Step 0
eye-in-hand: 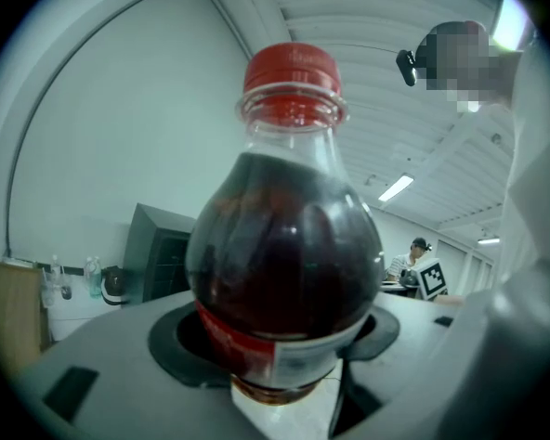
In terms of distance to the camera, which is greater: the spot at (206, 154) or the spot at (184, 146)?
The spot at (206, 154).
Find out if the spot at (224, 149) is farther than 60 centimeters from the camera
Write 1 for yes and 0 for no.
1
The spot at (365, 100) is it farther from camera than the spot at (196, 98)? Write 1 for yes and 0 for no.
1
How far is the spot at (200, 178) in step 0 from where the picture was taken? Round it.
About 110 centimeters.
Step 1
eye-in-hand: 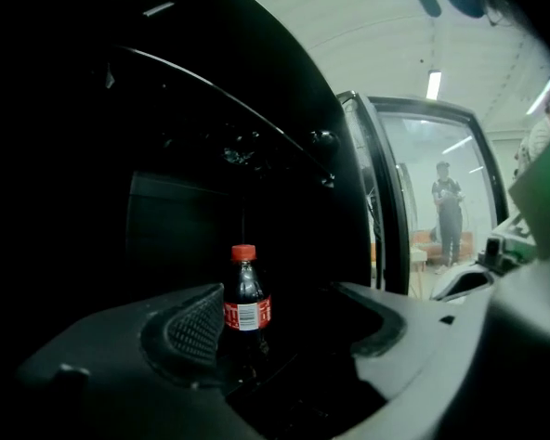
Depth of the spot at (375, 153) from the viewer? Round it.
About 20 centimeters.
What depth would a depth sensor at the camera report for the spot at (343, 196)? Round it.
About 23 centimeters.
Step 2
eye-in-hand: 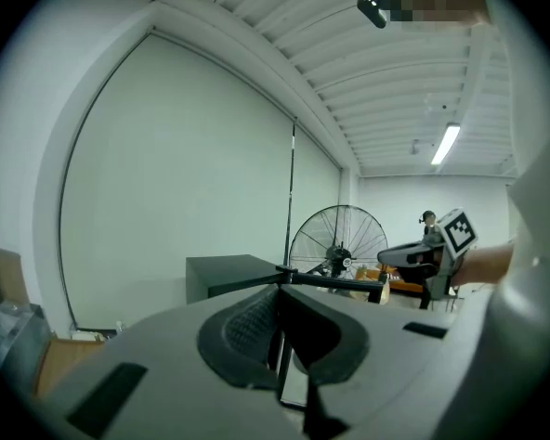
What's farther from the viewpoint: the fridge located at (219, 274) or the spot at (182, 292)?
The spot at (182, 292).
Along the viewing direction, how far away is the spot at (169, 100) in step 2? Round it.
About 62 centimeters.
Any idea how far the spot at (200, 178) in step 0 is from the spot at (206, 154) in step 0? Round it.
About 22 centimeters.
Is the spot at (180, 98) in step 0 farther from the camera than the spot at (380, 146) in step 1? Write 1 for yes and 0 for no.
1
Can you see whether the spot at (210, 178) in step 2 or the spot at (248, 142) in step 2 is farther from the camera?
The spot at (248, 142) in step 2.
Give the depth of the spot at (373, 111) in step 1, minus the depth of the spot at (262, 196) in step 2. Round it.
-110 centimeters.
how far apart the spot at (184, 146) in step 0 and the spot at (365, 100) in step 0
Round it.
About 211 centimeters.
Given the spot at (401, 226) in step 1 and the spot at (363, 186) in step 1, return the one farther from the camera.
The spot at (363, 186) in step 1.
